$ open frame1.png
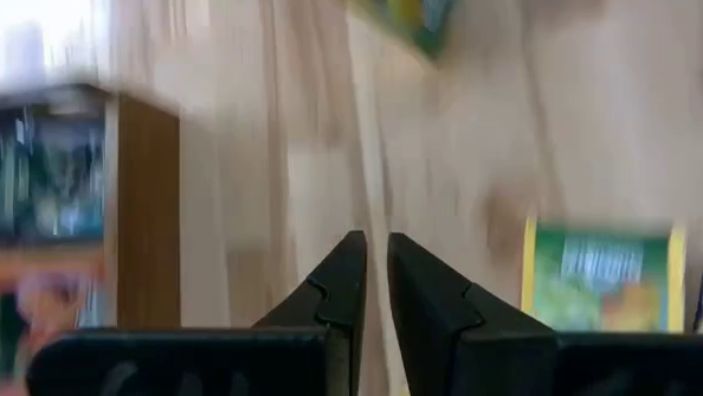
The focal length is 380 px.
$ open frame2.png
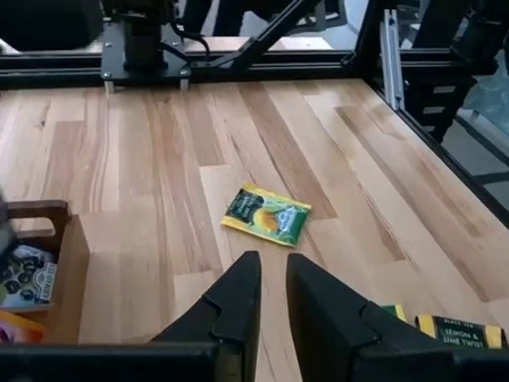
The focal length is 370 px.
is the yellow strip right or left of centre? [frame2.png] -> right
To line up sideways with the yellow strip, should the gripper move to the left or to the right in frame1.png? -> right
